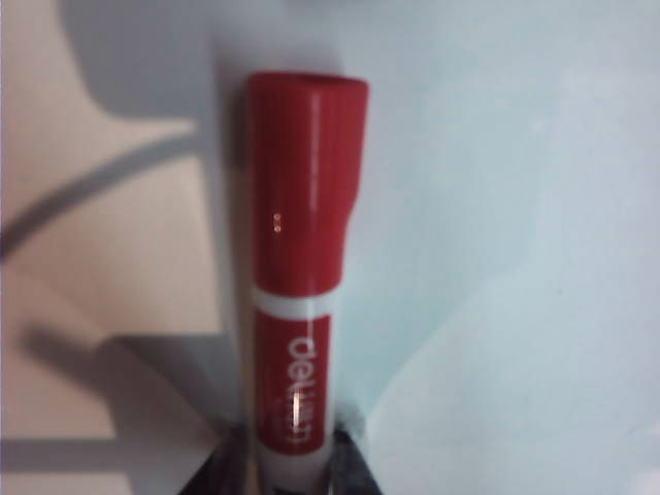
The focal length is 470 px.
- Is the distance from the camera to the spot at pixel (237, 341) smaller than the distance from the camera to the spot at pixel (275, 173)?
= No.
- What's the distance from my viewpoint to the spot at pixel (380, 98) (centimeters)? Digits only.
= 7.6
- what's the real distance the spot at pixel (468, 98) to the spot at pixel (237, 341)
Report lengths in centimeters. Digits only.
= 6.3
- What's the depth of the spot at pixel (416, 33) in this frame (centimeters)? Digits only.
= 7.2
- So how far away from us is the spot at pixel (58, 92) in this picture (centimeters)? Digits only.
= 7.4
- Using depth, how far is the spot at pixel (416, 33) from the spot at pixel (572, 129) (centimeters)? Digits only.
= 3.1
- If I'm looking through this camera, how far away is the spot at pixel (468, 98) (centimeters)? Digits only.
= 7.6
